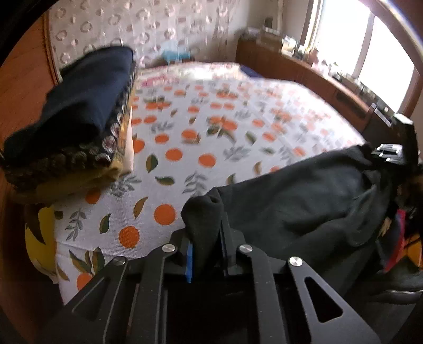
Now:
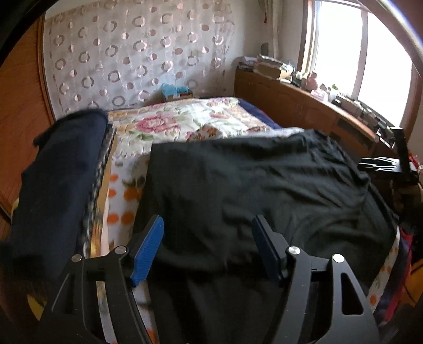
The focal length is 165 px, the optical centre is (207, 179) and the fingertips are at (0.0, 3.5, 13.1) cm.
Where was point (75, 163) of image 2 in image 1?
[113, 67]
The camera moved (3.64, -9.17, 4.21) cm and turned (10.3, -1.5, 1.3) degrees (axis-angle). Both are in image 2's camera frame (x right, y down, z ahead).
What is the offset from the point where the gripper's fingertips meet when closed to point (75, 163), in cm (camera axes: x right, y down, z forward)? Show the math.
Match in image 1: (113, 67)
Lens distortion: too large to triangulate
Depth by eye ≈ 14.3 cm
Right of the camera ≈ -15.1 cm
Down from the camera ≈ -1.8 cm
From the fingertips = (right, down, depth) - fingertips = (-15.1, -1.8, 14.3) - (0.0, 3.5, 13.1) = (-15.1, -5.3, 1.2) cm
Would the fingertips close on that exact spot? no
